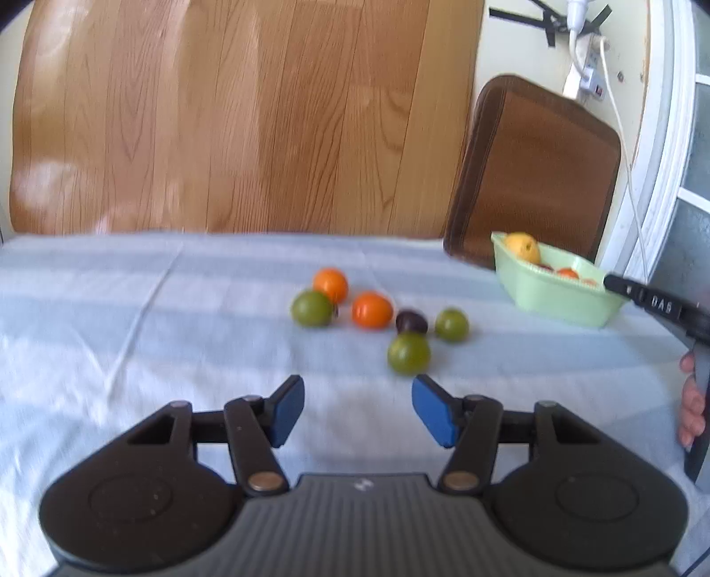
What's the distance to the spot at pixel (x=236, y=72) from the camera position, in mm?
333 mm.
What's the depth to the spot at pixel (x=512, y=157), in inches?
17.5 in.
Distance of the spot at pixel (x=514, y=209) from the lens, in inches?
19.6 in.
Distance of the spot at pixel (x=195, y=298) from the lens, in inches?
10.1 in.
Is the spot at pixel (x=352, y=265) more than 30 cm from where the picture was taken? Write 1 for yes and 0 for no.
1
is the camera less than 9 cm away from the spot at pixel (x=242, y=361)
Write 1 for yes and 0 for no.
0
